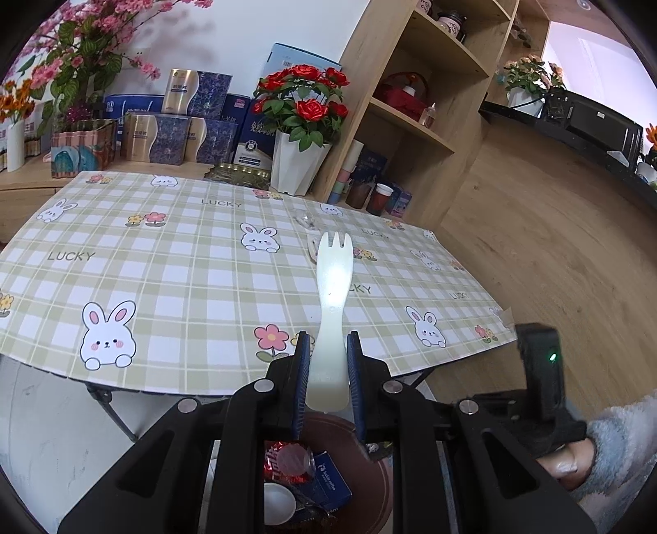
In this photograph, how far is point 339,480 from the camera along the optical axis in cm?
36.3

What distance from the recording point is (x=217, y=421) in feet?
0.21

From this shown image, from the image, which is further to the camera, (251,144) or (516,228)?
(251,144)

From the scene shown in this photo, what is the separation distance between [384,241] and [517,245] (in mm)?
491

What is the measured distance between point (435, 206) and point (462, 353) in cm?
69.5

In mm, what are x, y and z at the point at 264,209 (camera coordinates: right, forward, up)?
(-144, 558, 147)

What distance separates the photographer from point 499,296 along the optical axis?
734 millimetres

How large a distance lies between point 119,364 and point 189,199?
402 mm

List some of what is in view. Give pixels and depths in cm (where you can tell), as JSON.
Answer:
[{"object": "wooden shelf", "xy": [410, 123], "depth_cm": 67.0}, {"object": "brown-pink bin", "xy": [379, 481], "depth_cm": 32.0}, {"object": "clear wrapper", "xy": [307, 219]}, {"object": "white plastic spork", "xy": [335, 283], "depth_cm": 14.9}, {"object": "checked table", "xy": [184, 267], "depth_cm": 32.0}]

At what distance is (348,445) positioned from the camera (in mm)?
392

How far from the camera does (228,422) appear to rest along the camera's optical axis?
2.29 inches

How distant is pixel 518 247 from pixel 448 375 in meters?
0.56

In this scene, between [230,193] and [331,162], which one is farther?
[331,162]

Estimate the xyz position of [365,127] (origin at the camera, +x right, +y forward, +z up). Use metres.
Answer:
(0.171, 0.973, 0.640)

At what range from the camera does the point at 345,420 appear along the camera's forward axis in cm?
38.7

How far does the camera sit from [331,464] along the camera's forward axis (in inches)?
15.59

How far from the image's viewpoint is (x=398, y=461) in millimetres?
49

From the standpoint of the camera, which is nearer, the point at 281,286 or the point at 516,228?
the point at 281,286
